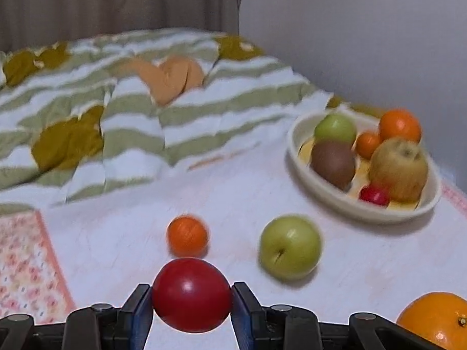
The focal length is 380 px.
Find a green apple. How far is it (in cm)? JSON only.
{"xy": [290, 246], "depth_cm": 30.0}
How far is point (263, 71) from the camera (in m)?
1.037
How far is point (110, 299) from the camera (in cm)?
30.0
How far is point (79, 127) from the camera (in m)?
0.750
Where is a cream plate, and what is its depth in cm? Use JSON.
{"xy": [347, 204], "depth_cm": 36.0}
